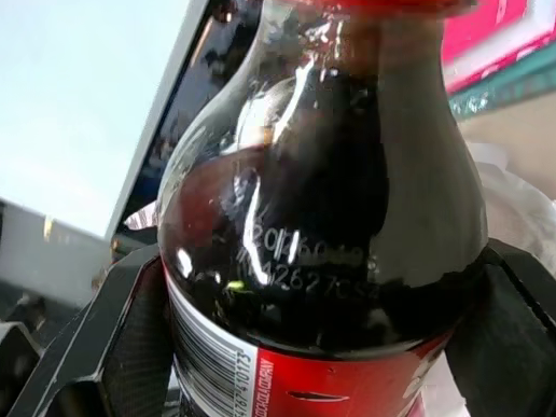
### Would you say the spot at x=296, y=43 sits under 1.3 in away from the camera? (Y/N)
N

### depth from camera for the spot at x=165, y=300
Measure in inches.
3.2 in, roughly.

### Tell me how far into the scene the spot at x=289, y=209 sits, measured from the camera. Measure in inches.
It's about 2.4 in away.

